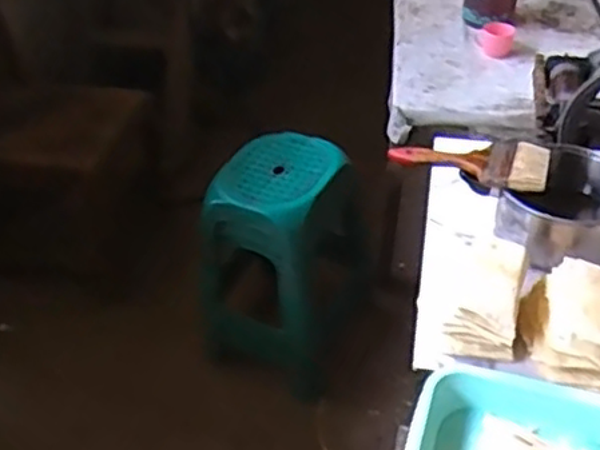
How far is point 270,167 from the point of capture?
180.7cm

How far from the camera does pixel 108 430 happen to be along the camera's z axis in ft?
6.355

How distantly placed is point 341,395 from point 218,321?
37.7 centimetres

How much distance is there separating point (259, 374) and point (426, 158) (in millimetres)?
1039

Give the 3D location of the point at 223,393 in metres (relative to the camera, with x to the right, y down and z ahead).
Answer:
(-0.192, 0.418, 1.958)

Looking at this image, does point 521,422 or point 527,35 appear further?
point 527,35

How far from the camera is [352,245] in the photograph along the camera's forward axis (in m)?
2.004

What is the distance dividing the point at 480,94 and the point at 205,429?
41.25 inches

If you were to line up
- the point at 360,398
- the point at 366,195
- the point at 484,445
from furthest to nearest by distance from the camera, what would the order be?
the point at 366,195 → the point at 360,398 → the point at 484,445

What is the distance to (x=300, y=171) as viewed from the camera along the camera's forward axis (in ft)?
5.884

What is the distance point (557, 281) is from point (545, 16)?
1.520 metres

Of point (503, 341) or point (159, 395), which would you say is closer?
point (503, 341)

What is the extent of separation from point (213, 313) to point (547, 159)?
3.876 ft

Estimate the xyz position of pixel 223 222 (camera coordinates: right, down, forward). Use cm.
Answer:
(-17.7, -0.7, 179.2)

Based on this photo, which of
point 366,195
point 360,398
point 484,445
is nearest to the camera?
point 484,445

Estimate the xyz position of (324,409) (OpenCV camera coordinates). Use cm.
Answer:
(5.4, 43.2, 187.5)

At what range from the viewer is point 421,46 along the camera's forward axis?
2.101 m

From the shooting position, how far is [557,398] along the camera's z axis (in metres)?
0.879

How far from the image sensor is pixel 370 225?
79.17 inches

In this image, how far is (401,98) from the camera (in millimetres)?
1903

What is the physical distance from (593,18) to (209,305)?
1.341 metres

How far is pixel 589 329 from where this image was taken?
0.832 m

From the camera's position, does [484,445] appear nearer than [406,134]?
Yes
